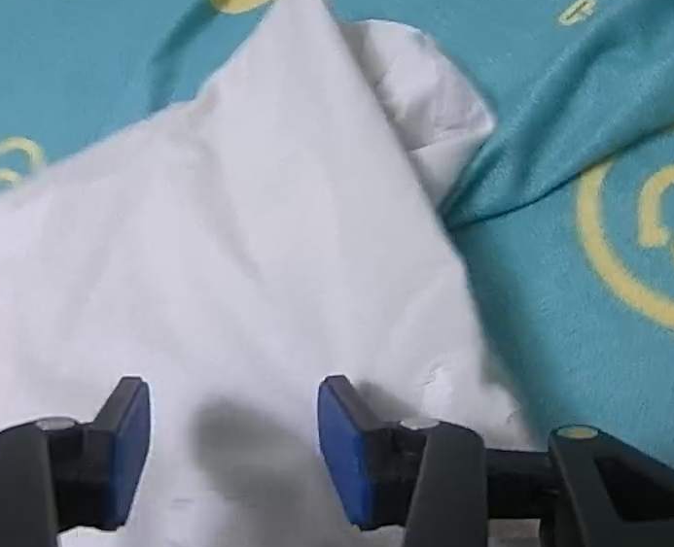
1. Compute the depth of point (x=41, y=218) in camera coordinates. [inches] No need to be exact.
11
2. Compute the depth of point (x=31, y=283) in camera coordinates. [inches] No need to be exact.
11
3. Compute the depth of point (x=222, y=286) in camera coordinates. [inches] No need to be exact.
9
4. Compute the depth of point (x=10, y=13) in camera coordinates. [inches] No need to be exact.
19
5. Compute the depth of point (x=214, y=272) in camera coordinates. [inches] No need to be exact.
9
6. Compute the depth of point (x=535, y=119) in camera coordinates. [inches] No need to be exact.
8
